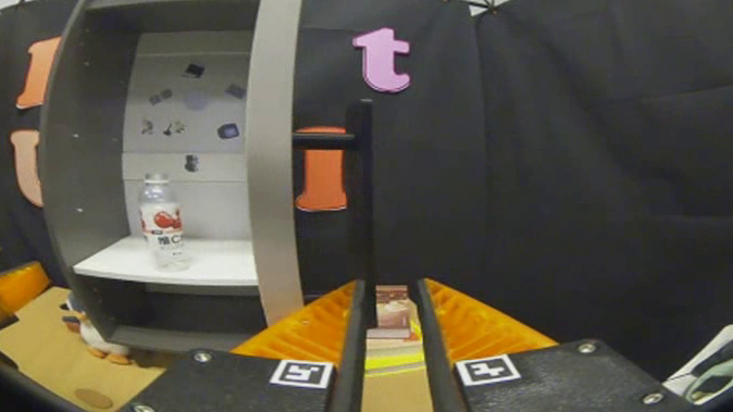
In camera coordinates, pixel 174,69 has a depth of seventy-two centimetres.
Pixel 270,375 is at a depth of seven centimetres.
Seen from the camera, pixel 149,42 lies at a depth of sixty-eight centimetres.
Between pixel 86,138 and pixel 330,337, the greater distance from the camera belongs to pixel 86,138.
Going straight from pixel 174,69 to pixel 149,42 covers twelve centimetres.
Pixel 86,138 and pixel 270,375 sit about seventy-one centimetres from each other.
